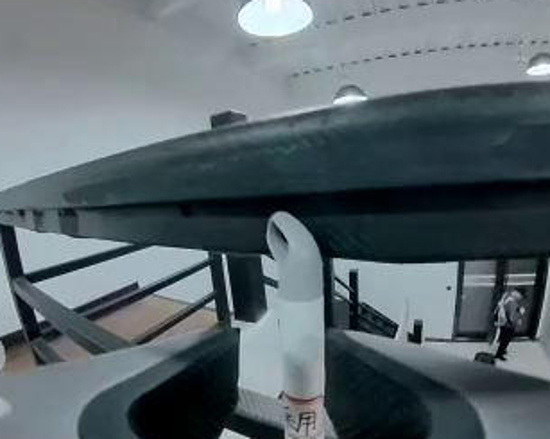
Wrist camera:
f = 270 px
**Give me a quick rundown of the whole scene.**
An indoor space with pale walls and a high ceiling, seen from a gripper holding a tube with handwritten characters on it. A big dark curved object stretches across the middle of the view, with railings behind it. A person is near the glass doors on the right.

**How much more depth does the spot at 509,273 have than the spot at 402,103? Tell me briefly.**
Roughly 4.19 m.

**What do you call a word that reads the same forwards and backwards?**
It's called a palindrome.

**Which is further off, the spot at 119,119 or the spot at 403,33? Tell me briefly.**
Farther: the spot at 403,33

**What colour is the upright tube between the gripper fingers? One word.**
White

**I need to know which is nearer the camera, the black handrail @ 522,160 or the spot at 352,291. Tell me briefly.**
The black handrail @ 522,160 sits closer.

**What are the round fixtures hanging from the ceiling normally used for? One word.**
Lighting

